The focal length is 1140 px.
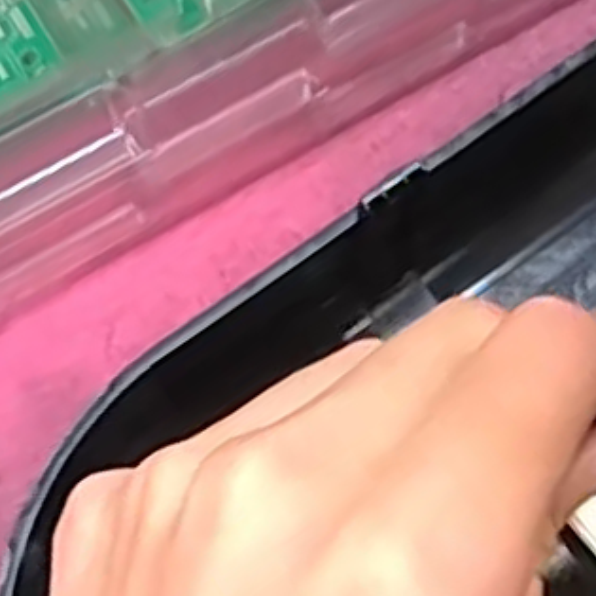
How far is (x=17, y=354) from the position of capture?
27.3 cm

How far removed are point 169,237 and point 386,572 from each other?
16.1cm

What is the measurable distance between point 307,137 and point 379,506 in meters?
0.169

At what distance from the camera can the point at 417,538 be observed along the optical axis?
5.46 inches

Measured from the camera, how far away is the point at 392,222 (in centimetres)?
29.2

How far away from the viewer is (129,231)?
11.10 inches

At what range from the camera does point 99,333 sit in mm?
276

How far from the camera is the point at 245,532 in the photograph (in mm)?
148

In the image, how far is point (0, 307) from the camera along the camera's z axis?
276 millimetres

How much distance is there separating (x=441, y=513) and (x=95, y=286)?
15.7 centimetres

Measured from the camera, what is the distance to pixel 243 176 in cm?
29.0

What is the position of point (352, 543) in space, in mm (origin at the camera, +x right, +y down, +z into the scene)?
(6, 29, 138)

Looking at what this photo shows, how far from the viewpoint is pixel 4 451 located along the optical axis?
0.870ft

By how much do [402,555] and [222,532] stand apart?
0.025 m

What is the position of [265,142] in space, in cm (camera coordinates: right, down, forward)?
(-0.8, -4.0, 29.2)

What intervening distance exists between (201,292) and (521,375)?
5.31 inches

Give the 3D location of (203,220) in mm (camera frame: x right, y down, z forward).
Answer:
(-24, -20, 286)
